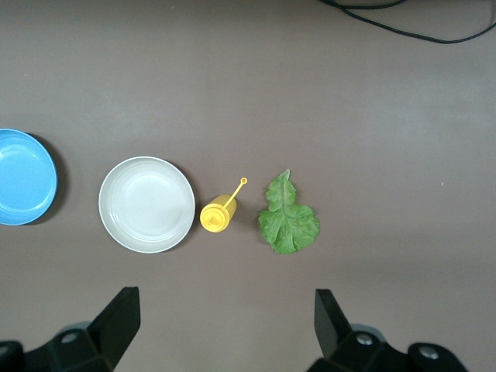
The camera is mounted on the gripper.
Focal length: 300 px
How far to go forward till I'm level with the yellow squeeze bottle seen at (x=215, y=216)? 30.5 centimeters
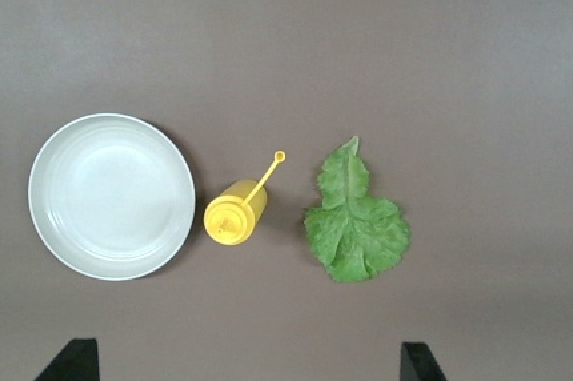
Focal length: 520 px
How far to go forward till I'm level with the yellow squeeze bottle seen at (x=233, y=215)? 30.2 centimeters
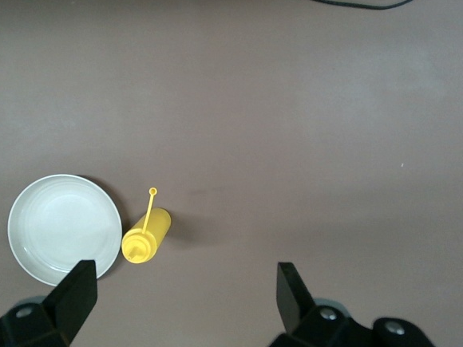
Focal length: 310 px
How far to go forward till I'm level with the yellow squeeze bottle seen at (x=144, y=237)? 23.0 centimeters
